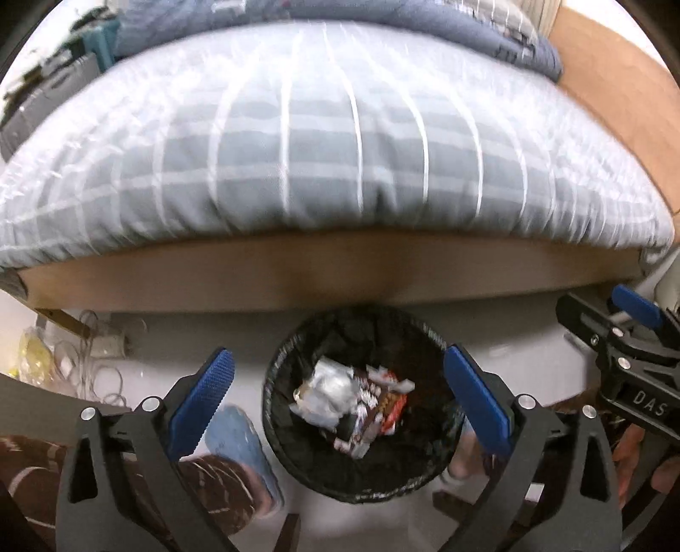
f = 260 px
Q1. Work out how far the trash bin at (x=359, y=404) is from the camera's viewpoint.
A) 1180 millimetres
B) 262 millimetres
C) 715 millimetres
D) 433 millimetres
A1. D

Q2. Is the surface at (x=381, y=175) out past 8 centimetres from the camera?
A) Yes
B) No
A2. A

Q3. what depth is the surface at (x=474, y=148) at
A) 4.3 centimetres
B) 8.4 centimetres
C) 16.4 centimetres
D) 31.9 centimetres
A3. C

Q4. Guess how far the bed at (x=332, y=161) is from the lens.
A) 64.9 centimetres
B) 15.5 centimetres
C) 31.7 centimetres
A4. B

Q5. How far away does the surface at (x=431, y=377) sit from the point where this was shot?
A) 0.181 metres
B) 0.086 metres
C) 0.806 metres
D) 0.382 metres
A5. D

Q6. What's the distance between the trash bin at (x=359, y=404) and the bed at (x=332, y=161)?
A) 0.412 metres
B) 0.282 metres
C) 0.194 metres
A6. A

